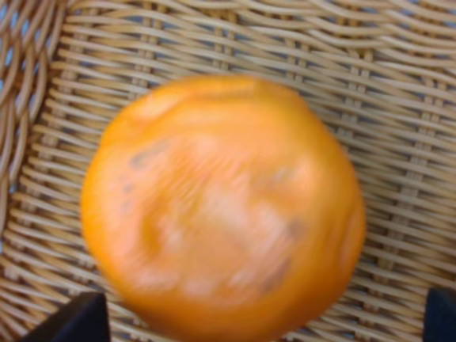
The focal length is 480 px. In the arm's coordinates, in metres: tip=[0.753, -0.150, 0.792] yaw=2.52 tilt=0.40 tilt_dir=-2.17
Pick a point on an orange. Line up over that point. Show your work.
Orange: at (222, 207)
Going straight down, the gripper lands at: (270, 316)
Error right in the picture ≈ -0.011 m
Error up in the picture ≈ 0.028 m
Picture right, in the arm's axes = (cos(yaw), sin(yaw)) = (cos(2.52), sin(2.52)) = (-0.813, 0.582)
Picture up, in the arm's axes = (-sin(yaw), cos(yaw)) = (-0.582, -0.813)
Move = error right · picture right + error up · picture up = -0.011 · (-0.813, 0.582) + 0.028 · (-0.582, -0.813) = (-0.007, -0.029) m
Target = tip + move = (0.753, -0.150) + (-0.007, -0.029) = (0.746, -0.179) m
Length of the move = √((-0.007)² + (-0.029)²) = 0.030 m
Lined up to begin with (within 0.02 m)? 0.030 ≥ 0.02, so no
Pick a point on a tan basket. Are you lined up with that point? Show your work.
Tan basket: at (404, 75)
Going straight down, the gripper lands at: (270, 316)
Error right in the picture ≈ 0.047 m
Error up in the picture ≈ 0.070 m
Picture right, in the arm's axes = (cos(yaw), sin(yaw)) = (cos(2.52), sin(2.52)) = (-0.813, 0.582)
Picture up, in the arm's axes = (-sin(yaw), cos(yaw)) = (-0.582, -0.813)
Move = error right · picture right + error up · picture up = 0.047 · (-0.813, 0.582) + 0.070 · (-0.582, -0.813) = (-0.079, -0.030) m
Target = tip + move = (0.753, -0.150) + (-0.079, -0.030) = (0.674, -0.180) m
Length of the move = √((-0.079)² + (-0.030)²) = 0.085 m
Lined up (within 0.02 m)? 0.085 ≥ 0.02, so no
